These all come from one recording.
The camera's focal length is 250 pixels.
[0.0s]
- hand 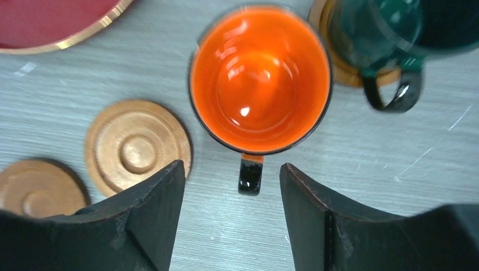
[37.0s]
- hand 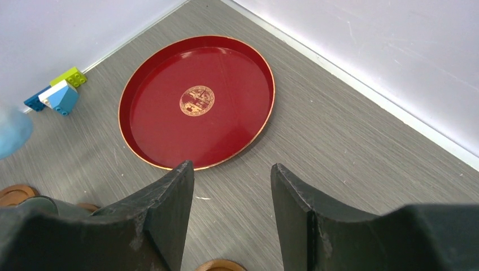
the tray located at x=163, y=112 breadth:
30.3 cm
